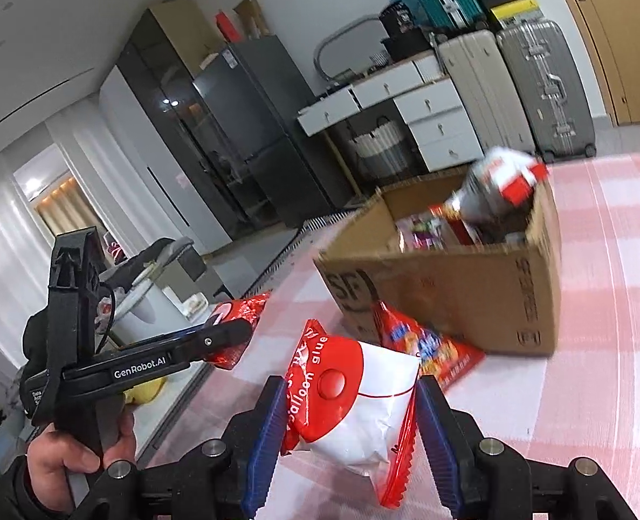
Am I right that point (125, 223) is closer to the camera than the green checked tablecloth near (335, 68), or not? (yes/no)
I can't tell, because I don't see any green checked tablecloth.
